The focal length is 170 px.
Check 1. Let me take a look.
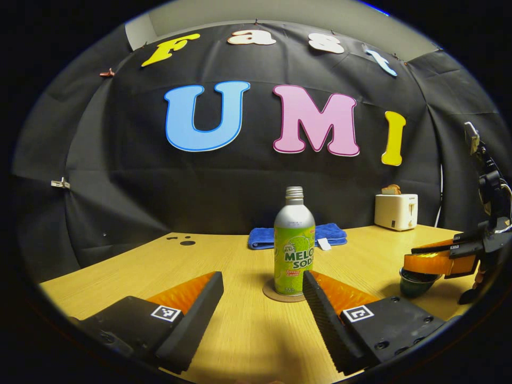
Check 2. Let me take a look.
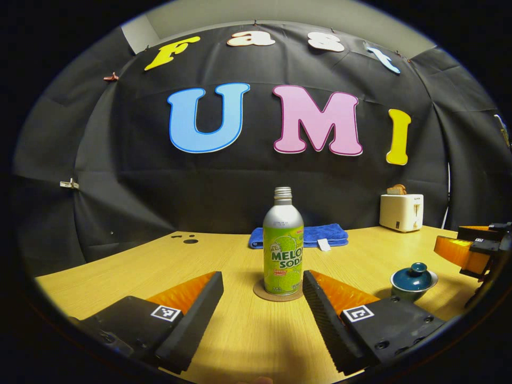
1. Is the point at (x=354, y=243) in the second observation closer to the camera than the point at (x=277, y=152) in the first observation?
Yes
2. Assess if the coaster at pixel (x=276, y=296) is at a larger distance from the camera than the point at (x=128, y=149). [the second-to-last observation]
No
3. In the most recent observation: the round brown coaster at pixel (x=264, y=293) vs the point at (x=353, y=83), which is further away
The point at (x=353, y=83)
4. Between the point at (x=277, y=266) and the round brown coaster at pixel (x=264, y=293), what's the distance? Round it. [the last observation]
About 8 cm
